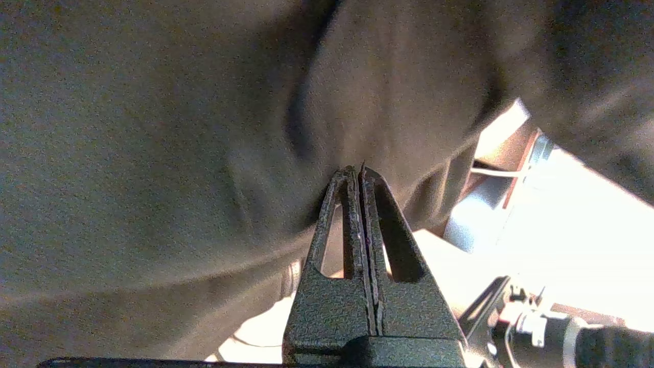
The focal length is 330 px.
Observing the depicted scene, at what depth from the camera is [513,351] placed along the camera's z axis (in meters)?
0.430

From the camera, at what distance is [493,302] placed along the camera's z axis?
0.454m

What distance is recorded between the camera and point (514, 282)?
1.587ft

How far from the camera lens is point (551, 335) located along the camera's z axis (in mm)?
403

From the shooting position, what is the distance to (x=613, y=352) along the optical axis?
1.147ft

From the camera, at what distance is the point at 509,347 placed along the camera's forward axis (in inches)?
17.05

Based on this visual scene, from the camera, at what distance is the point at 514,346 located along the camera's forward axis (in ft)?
1.406

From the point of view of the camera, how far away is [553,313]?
0.436m

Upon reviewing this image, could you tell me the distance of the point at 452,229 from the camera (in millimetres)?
1339
